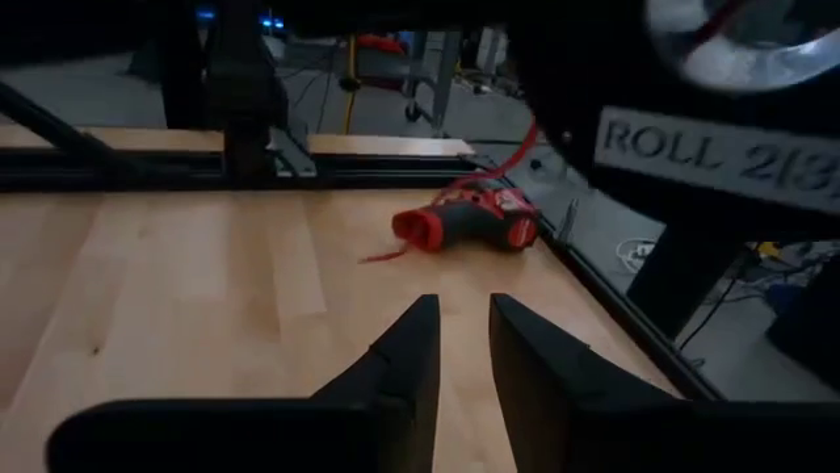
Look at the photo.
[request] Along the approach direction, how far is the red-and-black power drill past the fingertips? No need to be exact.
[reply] 16in
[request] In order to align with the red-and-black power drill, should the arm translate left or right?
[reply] Right
